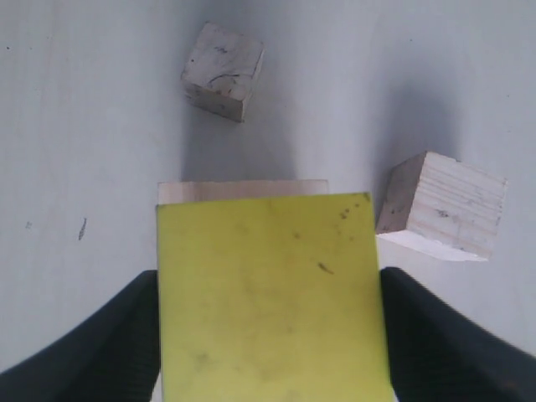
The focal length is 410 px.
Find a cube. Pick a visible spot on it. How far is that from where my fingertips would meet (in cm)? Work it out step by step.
Where the fingertips would meet: at (272, 301), depth: about 12.0 cm
Cube: at (441, 211), depth: about 22.8 cm
Forward = object depth - fingertip depth = 22.8 - 12.0 = 10.8 cm
Right of the fingertips: about 9.4 cm
Down from the fingertips: about -1.9 cm
Distance = sqrt(forward^2 + right^2 + down^2) = sqrt(10.8^2 + 9.4^2 + (-1.9)^2) = 14.4 cm
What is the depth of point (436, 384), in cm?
8.1
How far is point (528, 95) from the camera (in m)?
0.30
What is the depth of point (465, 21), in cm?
30.7
